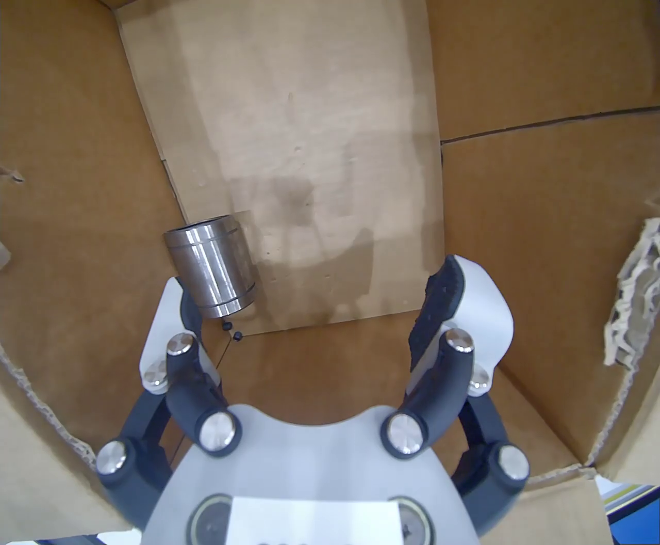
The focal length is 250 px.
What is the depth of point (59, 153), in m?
0.111
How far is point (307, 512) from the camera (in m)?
0.045
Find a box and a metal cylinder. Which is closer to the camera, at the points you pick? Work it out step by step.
Box: pixel (544, 99), depth ~ 9.2 cm
Metal cylinder: pixel (209, 252), depth ~ 17.2 cm
Comparison: 9.2 < 17.2
Closer to the camera: box
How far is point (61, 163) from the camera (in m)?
0.111
